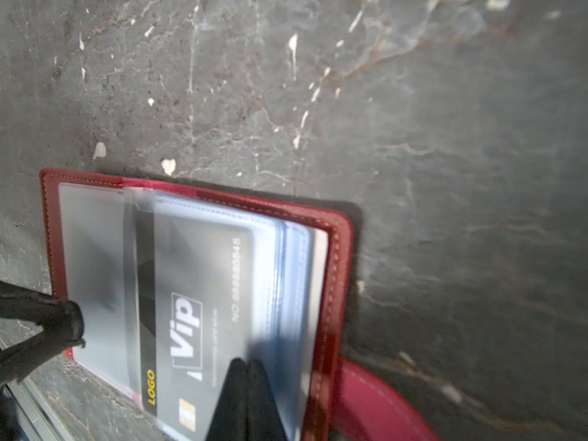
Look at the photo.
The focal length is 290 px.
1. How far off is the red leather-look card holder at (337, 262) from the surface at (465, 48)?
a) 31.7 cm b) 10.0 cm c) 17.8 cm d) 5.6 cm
d
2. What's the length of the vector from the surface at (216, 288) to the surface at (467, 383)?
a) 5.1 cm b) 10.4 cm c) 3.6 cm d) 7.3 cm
d
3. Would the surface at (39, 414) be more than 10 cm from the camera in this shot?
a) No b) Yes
b
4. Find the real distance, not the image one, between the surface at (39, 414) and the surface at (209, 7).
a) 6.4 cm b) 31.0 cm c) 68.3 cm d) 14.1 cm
b
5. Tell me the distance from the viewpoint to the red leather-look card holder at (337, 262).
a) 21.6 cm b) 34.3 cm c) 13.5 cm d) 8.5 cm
d
